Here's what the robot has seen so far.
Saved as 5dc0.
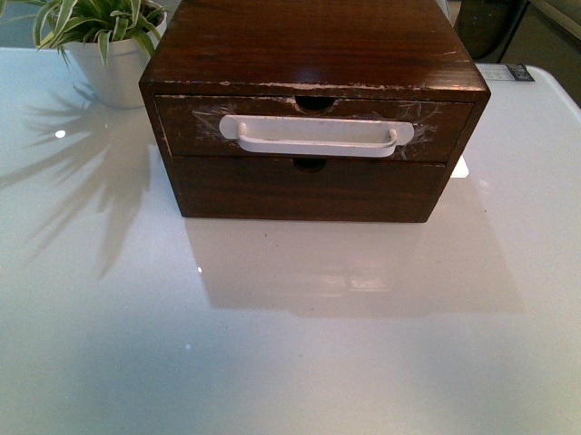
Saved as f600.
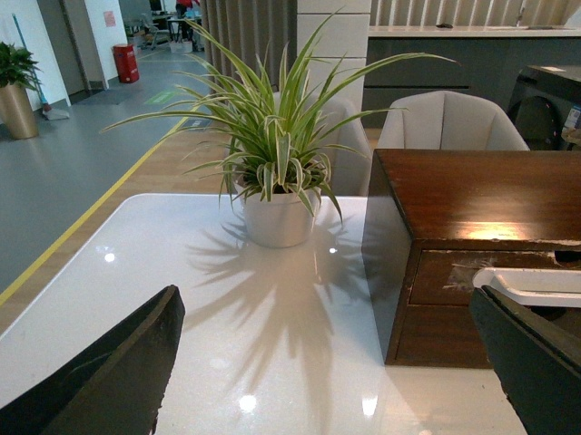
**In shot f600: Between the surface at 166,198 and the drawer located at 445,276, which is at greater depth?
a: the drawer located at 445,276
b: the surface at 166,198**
b

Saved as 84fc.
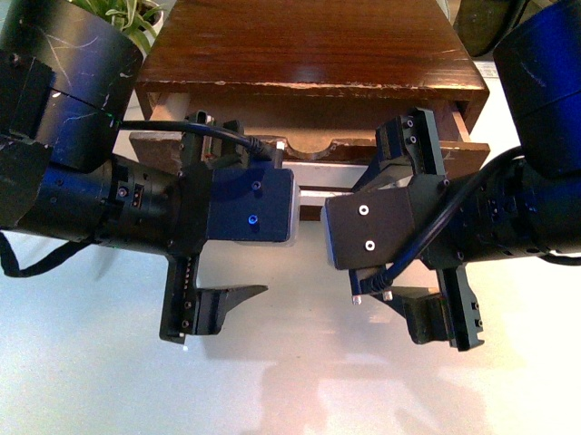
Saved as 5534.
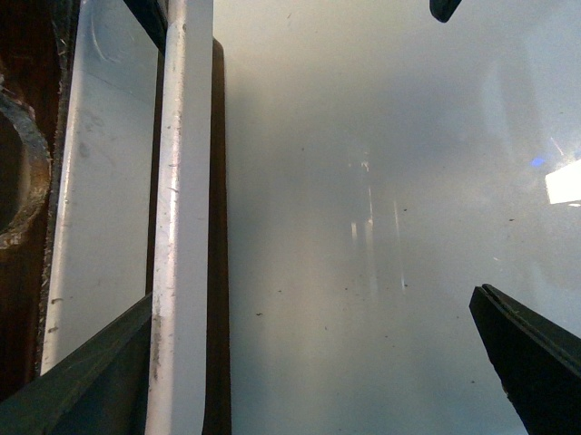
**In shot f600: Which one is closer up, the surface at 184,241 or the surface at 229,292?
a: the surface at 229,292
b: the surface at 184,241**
a

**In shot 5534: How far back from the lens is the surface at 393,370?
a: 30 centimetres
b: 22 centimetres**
b

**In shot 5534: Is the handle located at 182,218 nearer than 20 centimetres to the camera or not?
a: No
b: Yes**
b

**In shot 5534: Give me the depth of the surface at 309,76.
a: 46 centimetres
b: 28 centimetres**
b

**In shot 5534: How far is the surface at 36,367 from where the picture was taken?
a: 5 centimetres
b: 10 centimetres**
b

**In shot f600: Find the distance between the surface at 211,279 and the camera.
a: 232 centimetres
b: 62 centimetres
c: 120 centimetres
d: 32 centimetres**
b

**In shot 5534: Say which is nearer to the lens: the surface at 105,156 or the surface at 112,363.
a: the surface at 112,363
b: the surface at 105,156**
a

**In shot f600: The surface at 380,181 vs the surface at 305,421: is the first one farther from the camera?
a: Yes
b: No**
a

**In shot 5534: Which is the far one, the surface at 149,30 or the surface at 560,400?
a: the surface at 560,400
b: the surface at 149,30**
b

